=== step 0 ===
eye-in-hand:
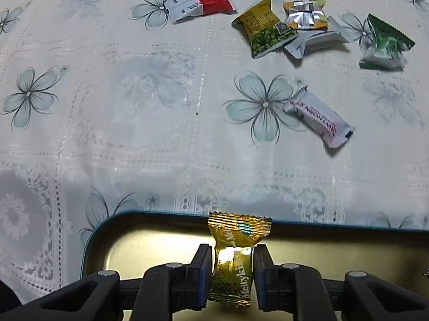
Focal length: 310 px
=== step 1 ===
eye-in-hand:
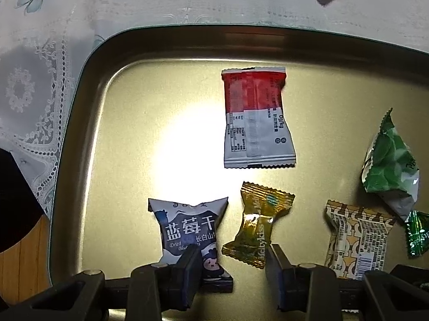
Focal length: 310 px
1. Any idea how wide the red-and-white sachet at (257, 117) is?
~4.0 centimetres
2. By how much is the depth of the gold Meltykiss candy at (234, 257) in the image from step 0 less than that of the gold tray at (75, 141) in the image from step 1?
3.9 centimetres
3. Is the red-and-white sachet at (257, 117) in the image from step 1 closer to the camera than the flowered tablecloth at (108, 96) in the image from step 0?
yes
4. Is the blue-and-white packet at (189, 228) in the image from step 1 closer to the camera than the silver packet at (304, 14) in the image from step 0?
yes
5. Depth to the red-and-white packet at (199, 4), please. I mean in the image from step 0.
~30.8 centimetres
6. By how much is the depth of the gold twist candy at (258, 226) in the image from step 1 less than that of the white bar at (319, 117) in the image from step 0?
8.0 centimetres
